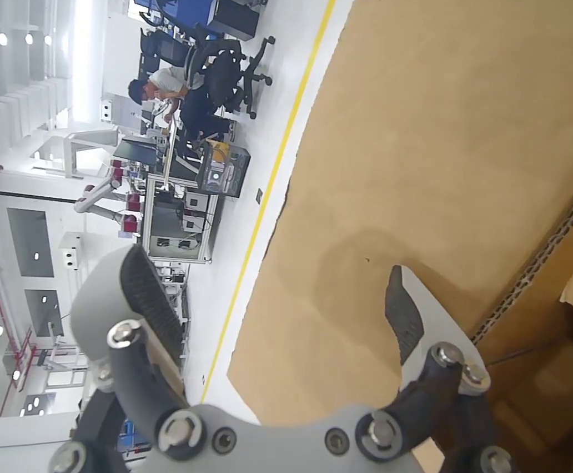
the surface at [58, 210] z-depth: 19.5 ft
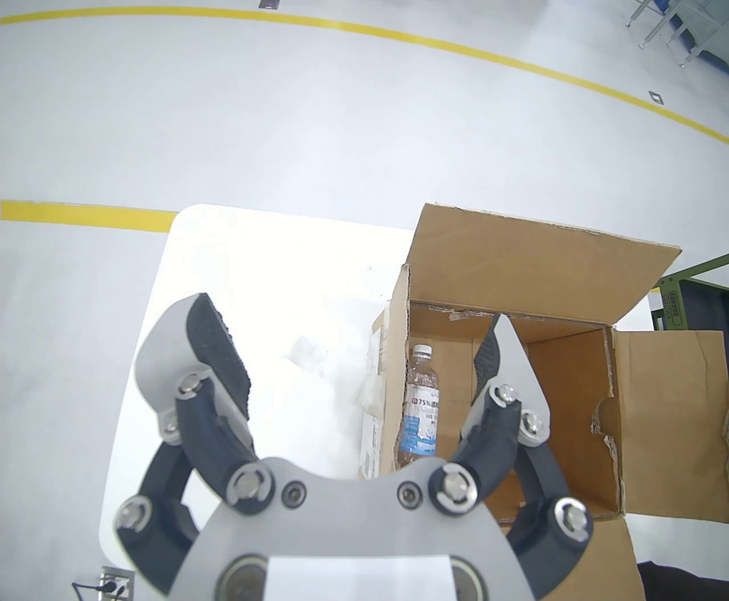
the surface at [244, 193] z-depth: 3.9 ft
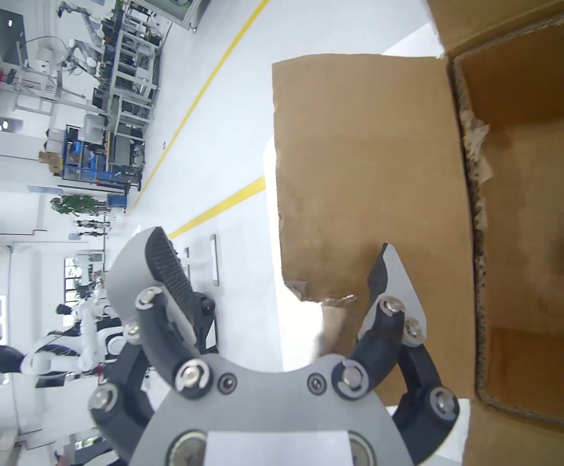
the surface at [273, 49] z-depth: 4.7 ft
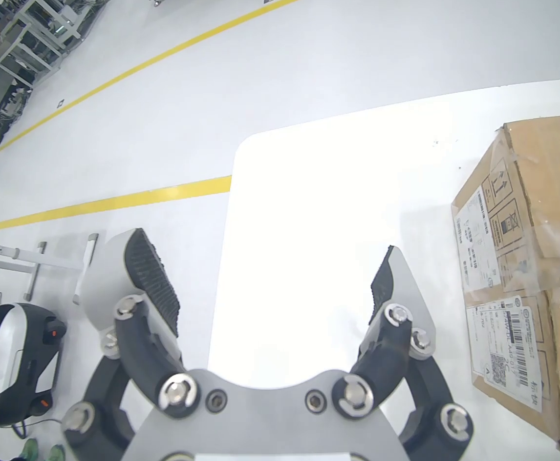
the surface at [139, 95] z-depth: 6.2 ft
